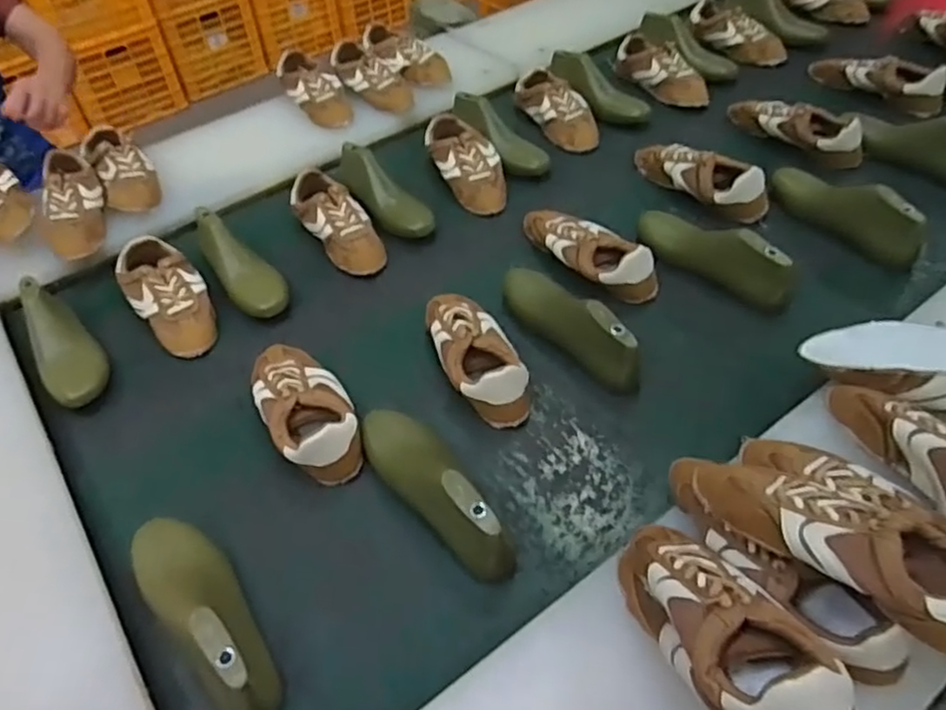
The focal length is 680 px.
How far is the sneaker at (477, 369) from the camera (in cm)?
87.1
